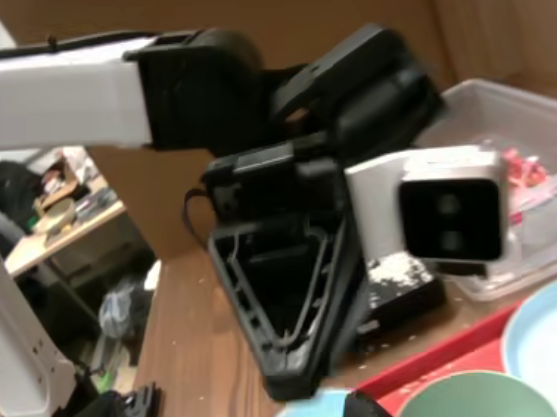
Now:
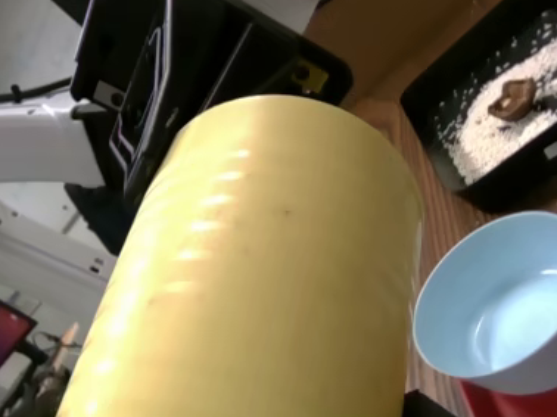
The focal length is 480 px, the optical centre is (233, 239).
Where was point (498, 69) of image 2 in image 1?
hidden
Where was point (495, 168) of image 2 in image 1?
hidden
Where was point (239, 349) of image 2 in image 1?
out of view
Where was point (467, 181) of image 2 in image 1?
hidden
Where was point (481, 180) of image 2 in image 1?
hidden
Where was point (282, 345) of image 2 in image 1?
out of view
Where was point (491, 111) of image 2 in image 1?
hidden
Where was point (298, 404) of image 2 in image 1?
out of view
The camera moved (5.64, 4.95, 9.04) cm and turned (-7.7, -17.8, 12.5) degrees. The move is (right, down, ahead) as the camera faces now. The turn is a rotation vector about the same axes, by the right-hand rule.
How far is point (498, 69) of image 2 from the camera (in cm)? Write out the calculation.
In image 1: hidden, so can't triangulate
Depth ≈ 52.5 cm
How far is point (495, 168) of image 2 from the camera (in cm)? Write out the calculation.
In image 1: hidden, so can't triangulate
Depth ≈ 37.3 cm
